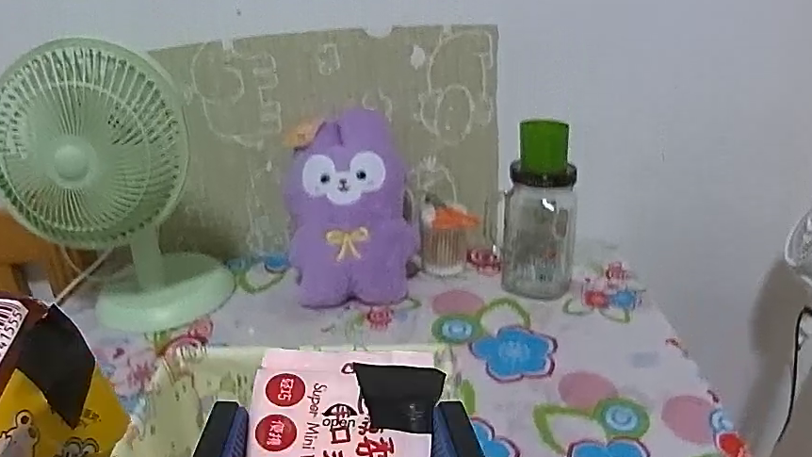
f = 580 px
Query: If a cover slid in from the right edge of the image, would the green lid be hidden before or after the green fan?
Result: Before
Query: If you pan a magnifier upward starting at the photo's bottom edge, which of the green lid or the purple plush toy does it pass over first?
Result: The purple plush toy
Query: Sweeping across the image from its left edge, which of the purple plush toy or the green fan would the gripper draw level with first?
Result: The green fan
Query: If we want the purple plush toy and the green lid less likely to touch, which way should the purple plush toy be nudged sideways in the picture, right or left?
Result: Left
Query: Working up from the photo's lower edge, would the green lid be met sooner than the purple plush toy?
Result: No
